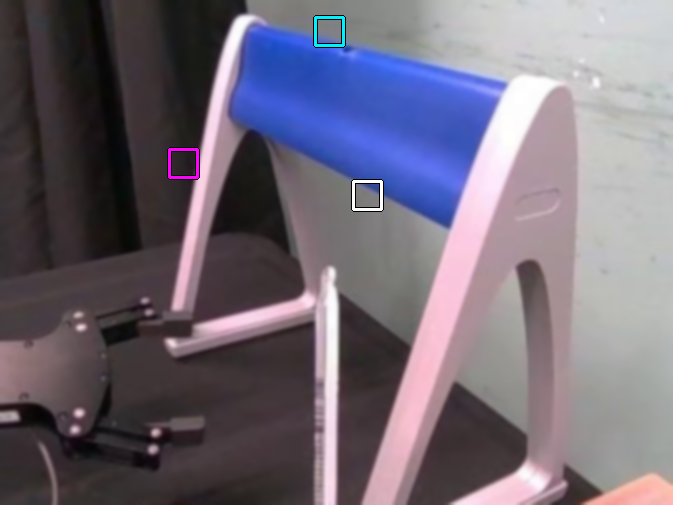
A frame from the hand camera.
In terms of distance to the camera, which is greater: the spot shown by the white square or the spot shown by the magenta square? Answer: the spot shown by the white square
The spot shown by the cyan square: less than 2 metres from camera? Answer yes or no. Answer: yes
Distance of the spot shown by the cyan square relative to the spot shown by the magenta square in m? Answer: 0.350 metres
